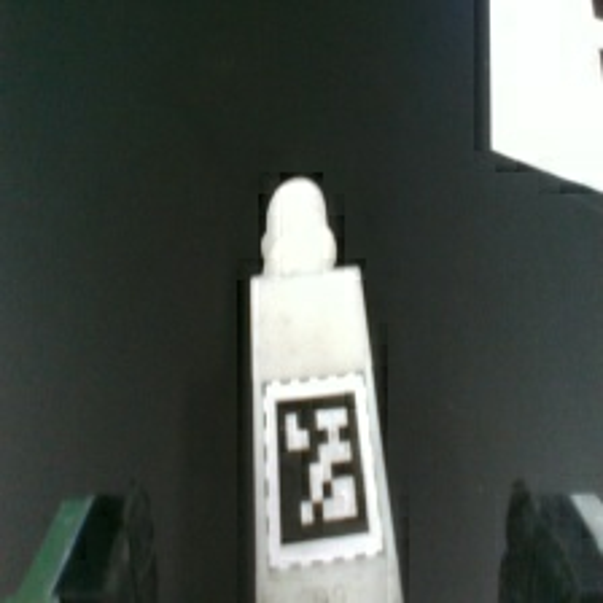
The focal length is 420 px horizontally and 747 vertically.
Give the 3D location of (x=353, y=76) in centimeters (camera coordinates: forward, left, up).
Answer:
(19.1, -2.2, 5.6)

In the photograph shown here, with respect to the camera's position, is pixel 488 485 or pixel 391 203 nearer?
pixel 488 485

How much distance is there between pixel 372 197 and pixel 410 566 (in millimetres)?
80

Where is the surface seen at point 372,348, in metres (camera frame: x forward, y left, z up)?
(0.144, -0.023, -0.010)

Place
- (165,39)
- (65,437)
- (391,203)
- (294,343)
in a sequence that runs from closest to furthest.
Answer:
(294,343)
(65,437)
(391,203)
(165,39)

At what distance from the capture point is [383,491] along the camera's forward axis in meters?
0.095

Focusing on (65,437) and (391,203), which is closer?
(65,437)

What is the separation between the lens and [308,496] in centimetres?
9.3

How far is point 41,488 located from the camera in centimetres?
12.4

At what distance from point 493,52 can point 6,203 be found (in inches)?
8.24

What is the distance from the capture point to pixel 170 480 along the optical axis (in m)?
0.126

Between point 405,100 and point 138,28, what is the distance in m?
0.122

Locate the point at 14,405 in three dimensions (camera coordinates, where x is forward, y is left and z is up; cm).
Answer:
(13.2, 9.0, -1.9)

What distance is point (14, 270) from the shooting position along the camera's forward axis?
0.149 metres

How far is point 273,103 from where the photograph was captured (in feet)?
0.598

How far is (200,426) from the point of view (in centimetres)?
13.2

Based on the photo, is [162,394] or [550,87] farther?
[550,87]

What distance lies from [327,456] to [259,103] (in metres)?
0.111

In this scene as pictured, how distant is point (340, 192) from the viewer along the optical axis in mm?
167

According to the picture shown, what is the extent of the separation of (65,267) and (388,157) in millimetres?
124

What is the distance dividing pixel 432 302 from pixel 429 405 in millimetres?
24

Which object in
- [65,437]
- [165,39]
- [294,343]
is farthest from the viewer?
[165,39]

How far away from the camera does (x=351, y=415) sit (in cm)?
10.1
